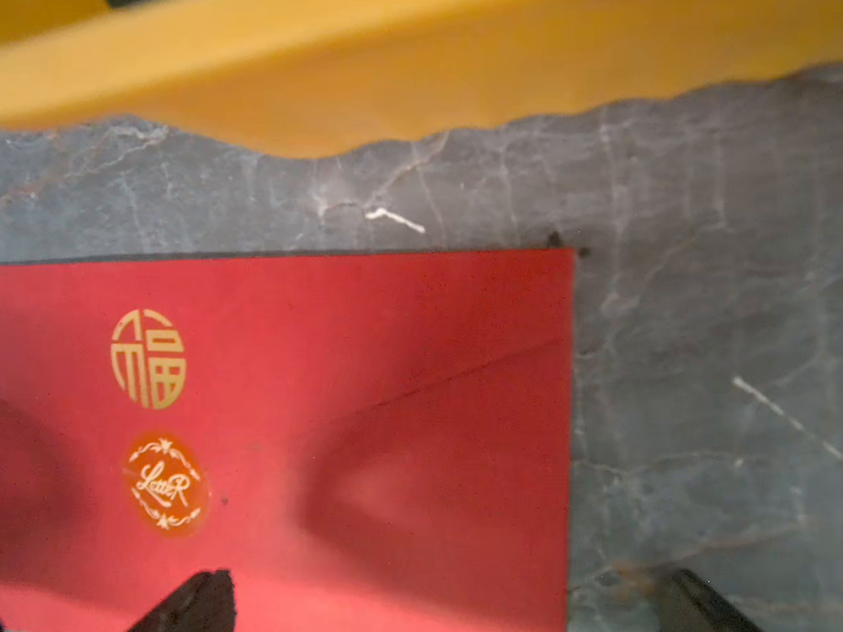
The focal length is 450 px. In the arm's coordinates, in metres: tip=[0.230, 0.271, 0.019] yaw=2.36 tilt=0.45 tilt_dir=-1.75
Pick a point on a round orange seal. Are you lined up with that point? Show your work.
Round orange seal: pixel (165, 478)
Spot straight below the gripper: (460, 561)
Offset right in the image ≈ -0.084 m
Offset up in the image ≈ 0.011 m
Image right, in the arm's axes = (cos(yaw), sin(yaw)) = (cos(2.36), sin(2.36)) = (-0.710, 0.704)
Image up, in the arm's axes = (-sin(yaw), cos(yaw)) = (-0.704, -0.710)
Move = offset right × image right + offset up × image up = -0.084 × (-0.710, 0.704) + 0.011 × (-0.704, -0.710) = (0.052, -0.067) m
Goal = tip + move = (0.230, 0.271) + (0.052, -0.067) = (0.282, 0.204) m
Distance to move = √(0.052² + (-0.067)²) = 0.085 m
Lined up (within 0.02 m)? 0.085 ≥ 0.02, so no
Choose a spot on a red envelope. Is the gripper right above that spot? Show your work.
Red envelope: pixel (303, 422)
Spot straight below the gripper: (460, 561)
Offset right in the image ≈ -0.040 m
Offset up in the image ≈ 0.029 m
Image right, in the arm's axes = (cos(yaw), sin(yaw)) = (cos(2.36), sin(2.36)) = (-0.710, 0.704)
Image up, in the arm's axes = (-sin(yaw), cos(yaw)) = (-0.704, -0.710)
Move = offset right × image right + offset up × image up = -0.040 × (-0.710, 0.704) + 0.029 × (-0.704, -0.710) = (0.008, -0.049) m
Goal = tip + move = (0.230, 0.271) + (0.008, -0.049) = (0.238, 0.222) m
Distance to move = √(0.008² + (-0.049)²) = 0.050 m
Lined up (within 0.02 m)? 0.050 ≥ 0.02, so no
